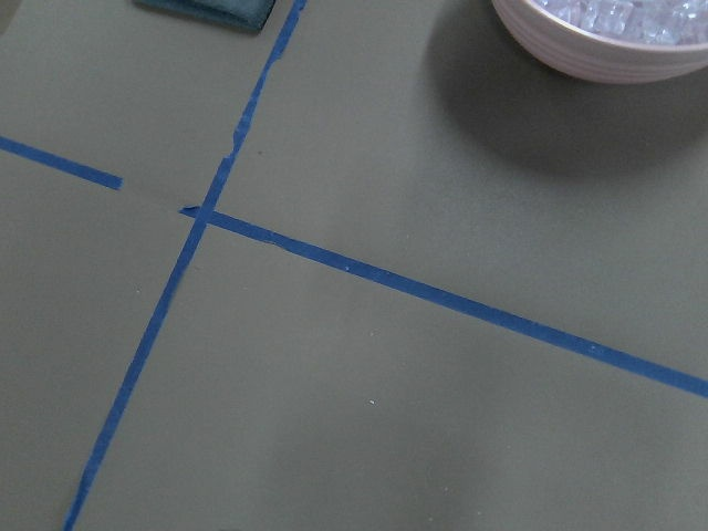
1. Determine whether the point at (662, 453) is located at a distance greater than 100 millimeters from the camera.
yes
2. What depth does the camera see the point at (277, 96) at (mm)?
383
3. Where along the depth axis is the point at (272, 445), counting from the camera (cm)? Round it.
33
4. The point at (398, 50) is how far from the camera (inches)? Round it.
15
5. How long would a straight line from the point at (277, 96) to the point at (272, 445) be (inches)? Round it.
10
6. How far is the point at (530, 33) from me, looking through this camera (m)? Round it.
0.30
